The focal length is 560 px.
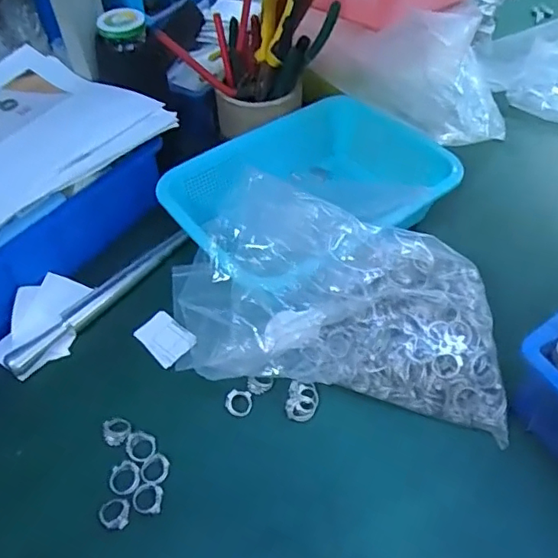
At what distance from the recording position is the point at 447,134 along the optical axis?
1.933 ft

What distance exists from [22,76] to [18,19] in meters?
1.450

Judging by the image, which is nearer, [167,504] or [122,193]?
[167,504]

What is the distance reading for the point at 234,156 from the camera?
1.956 ft

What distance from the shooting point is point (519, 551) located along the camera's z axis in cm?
39.6

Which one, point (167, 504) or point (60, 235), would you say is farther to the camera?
point (60, 235)

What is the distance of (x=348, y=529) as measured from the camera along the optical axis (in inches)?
15.98

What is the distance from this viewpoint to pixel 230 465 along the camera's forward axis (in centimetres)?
44.3

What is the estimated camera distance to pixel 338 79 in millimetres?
633

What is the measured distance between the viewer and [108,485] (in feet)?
1.397

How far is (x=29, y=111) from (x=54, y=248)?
16.1cm

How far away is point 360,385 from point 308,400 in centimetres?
4.5

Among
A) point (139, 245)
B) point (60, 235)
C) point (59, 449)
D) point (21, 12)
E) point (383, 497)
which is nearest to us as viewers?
point (383, 497)

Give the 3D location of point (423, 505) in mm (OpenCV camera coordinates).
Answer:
(107, 168, 414)

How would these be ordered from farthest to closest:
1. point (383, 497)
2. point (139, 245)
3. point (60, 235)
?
point (139, 245)
point (60, 235)
point (383, 497)

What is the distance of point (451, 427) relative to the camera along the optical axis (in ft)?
1.462

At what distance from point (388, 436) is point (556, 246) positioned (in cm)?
32.4

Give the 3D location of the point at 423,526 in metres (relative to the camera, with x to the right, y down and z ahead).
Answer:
(0.106, 0.180, 0.407)

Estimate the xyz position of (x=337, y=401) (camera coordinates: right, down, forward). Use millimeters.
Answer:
(49, 103, 467)

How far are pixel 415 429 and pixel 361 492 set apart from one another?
0.220ft

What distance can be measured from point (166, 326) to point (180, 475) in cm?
14.3

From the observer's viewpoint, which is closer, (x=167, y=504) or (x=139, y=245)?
(x=167, y=504)

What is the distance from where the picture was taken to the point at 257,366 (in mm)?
446
